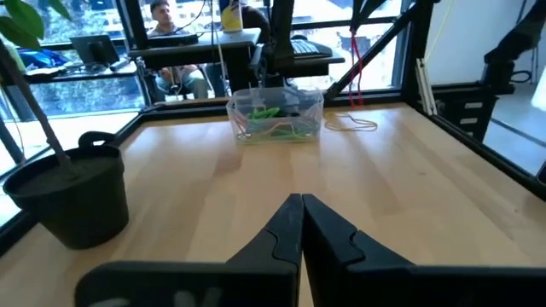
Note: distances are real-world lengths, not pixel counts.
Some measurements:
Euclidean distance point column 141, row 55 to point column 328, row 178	35.4 inches
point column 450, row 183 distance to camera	16.3 inches
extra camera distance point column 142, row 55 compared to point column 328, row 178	21.8 inches
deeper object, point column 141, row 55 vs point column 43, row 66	Point column 43, row 66
